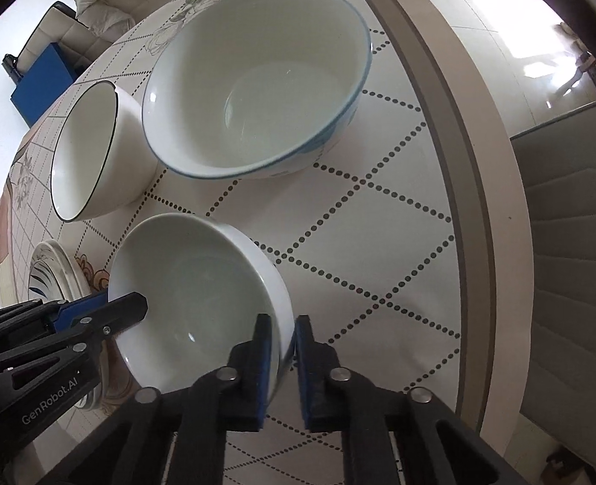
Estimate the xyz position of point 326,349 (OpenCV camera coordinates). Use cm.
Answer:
(1.1, 4.1, 9.5)

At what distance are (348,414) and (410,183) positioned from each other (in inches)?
4.75

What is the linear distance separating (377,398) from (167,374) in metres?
0.14

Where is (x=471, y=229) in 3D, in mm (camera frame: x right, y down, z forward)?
(99, -9, 126)

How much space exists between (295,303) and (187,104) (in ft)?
0.45

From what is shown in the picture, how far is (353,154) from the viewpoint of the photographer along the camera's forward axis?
14.4 centimetres

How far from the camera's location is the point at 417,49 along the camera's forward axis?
129 millimetres

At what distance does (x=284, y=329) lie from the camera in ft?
0.34

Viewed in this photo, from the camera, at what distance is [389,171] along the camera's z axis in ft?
0.46

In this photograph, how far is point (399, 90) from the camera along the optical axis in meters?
0.14

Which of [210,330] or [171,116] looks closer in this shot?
[171,116]

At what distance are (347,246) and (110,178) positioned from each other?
15.3cm

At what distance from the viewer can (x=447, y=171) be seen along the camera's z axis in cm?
12.9

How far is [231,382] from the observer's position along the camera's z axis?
2.79 inches

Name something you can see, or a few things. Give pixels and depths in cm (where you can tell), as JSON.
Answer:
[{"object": "round table", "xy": [369, 242], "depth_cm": 14.3}, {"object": "padded chair", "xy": [574, 264]}, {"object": "blue box", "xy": [45, 80]}]

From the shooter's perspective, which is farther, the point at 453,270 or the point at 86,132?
the point at 86,132

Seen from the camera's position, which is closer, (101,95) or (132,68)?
(101,95)

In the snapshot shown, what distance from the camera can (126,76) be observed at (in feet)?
0.67
